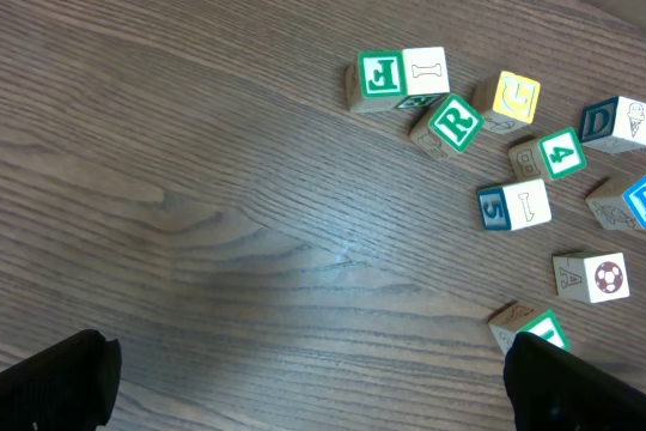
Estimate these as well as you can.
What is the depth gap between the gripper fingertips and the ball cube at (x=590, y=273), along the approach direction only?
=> 14.5 centimeters
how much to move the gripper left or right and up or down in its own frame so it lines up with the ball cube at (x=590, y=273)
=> right: 19.6 centimeters / down: 7.6 centimeters
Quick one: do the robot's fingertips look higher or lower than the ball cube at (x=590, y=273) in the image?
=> lower
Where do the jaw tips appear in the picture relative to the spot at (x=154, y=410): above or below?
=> above
